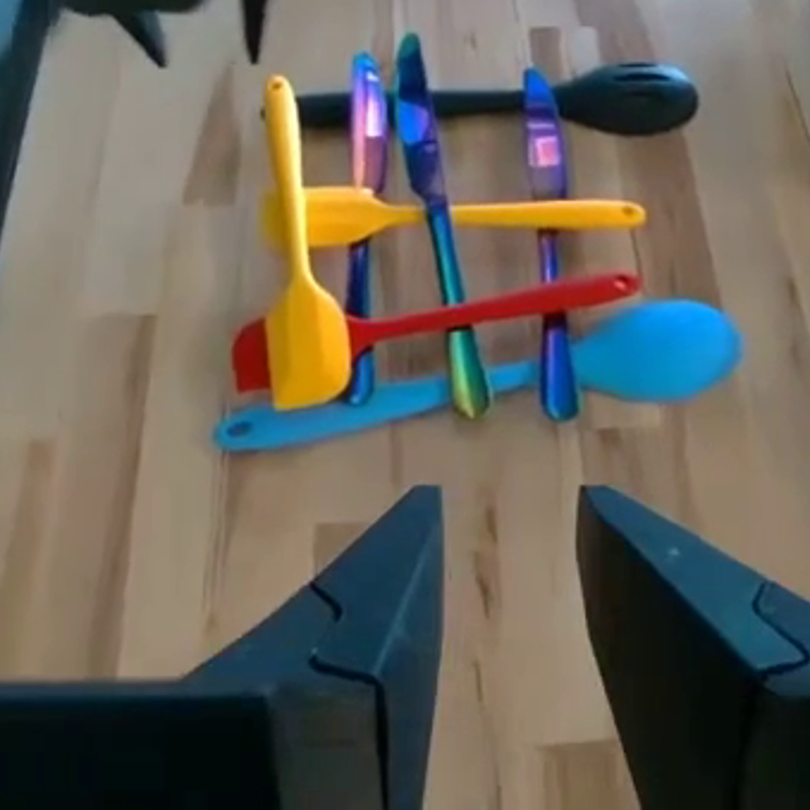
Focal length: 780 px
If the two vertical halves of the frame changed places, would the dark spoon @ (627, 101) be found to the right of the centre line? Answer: no
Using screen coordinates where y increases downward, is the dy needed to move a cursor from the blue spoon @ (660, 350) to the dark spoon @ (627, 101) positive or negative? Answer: negative
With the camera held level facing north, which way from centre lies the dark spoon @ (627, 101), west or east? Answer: east
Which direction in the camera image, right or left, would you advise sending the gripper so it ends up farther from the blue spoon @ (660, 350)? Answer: left
